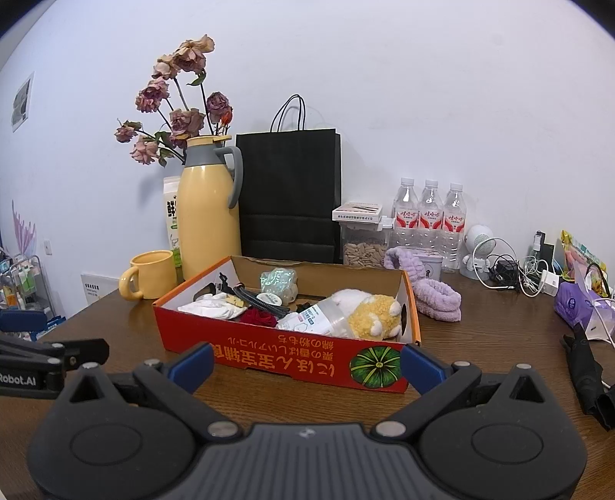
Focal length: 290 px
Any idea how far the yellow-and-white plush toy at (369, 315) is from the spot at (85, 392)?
~13.2 in
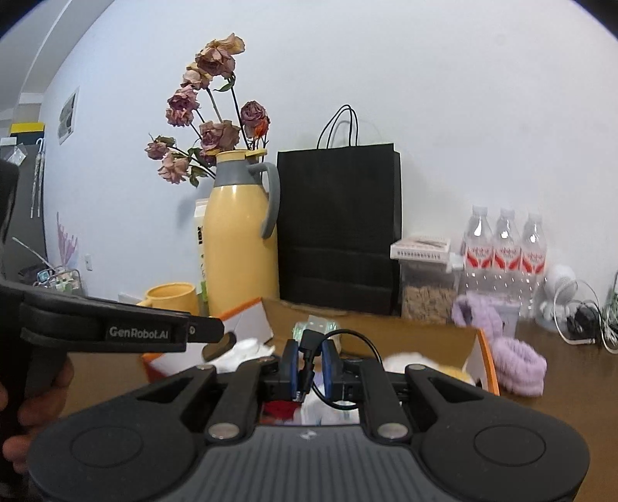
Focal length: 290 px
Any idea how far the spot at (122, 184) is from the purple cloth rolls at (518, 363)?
~54.8 in
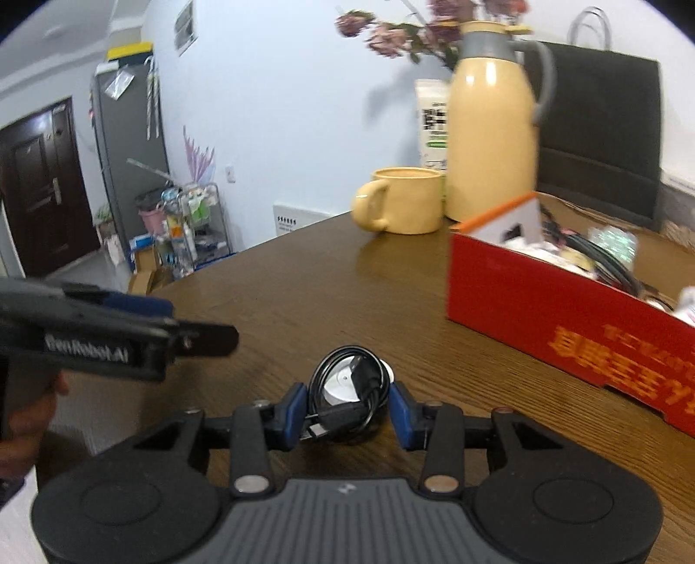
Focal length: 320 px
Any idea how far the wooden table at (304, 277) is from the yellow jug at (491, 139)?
~12.2 in
